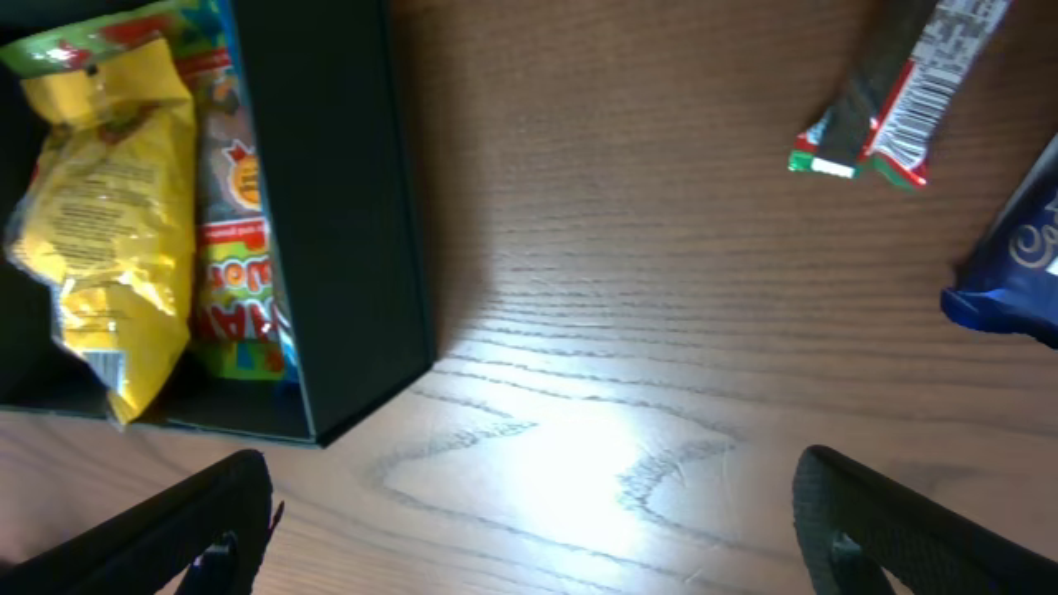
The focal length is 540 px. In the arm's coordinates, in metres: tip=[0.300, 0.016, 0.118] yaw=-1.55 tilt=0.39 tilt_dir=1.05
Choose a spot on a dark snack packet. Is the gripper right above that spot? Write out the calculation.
Dark snack packet: at (876, 126)
Spot straight below the gripper: (633, 310)
Gap right in the picture ≈ 0.069 m
Gap up in the picture ≈ 0.069 m
Picture right, in the arm's axes = (cos(yaw), sin(yaw)) = (cos(-1.55), sin(-1.55)) = (0.021, -1.000)
Picture up, in the arm's axes = (-sin(yaw), cos(yaw)) = (1.000, 0.021)
Move = gap right × picture right + gap up × picture up = 0.069 × (0.021, -1.000) + 0.069 × (1.000, 0.021) = (0.070, -0.068) m
Goal = tip + move = (0.300, 0.016) + (0.070, -0.068) = (0.370, -0.052) m
Length of the move = √(0.070² + (-0.068)²) = 0.098 m
Lined up (within 0.02 m)? 0.098 ≥ 0.02, so no
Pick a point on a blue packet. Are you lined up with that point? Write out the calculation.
Blue packet: at (1000, 299)
Spot straight below the gripper: (633, 310)
Gap right in the picture ≈ 0.110 m
Gap up in the picture ≈ 0.019 m
Picture right, in the arm's axes = (cos(yaw), sin(yaw)) = (cos(-1.55), sin(-1.55)) = (0.021, -1.000)
Picture up, in the arm's axes = (-sin(yaw), cos(yaw)) = (1.000, 0.021)
Move = gap right × picture right + gap up × picture up = 0.110 × (0.021, -1.000) + 0.019 × (1.000, 0.021) = (0.021, -0.110) m
Goal = tip + move = (0.300, 0.016) + (0.021, -0.110) = (0.321, -0.094) m
Length of the move = √(0.021² + (-0.110)²) = 0.112 m
Lined up (within 0.02 m)? 0.112 ≥ 0.02, so no
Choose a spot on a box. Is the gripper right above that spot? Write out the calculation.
Box: at (314, 42)
Spot straight below the gripper: (633, 310)
Gap right in the picture ≈ -0.105 m
Gap up in the picture ≈ 0.096 m
Picture right, in the arm's axes = (cos(yaw), sin(yaw)) = (cos(-1.55), sin(-1.55)) = (0.021, -1.000)
Picture up, in the arm's axes = (-sin(yaw), cos(yaw)) = (1.000, 0.021)
Move = gap right × picture right + gap up × picture up = -0.105 × (0.021, -1.000) + 0.096 × (1.000, 0.021) = (0.094, 0.107) m
Goal = tip + move = (0.300, 0.016) + (0.094, 0.107) = (0.394, 0.123) m
Length of the move = √(0.094² + 0.107²) = 0.142 m
Lined up (within 0.02 m)? 0.142 ≥ 0.02, so no
